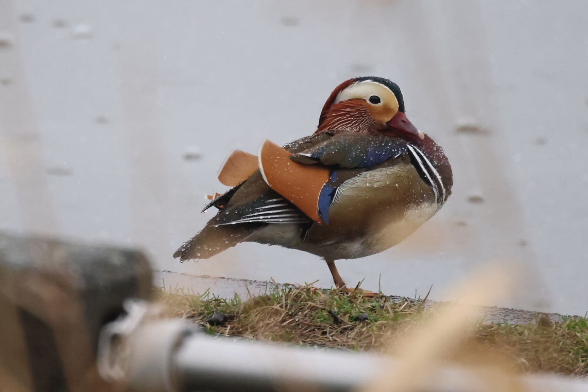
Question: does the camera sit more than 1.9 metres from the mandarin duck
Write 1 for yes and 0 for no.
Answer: 0

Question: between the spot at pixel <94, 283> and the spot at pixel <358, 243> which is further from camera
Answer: the spot at pixel <358, 243>

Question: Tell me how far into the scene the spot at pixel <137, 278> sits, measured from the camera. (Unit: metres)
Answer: approx. 0.87 metres

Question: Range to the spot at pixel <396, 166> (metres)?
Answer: approx. 1.40 metres

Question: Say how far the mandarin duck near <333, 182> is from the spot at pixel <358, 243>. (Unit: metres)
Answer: approx. 0.07 metres

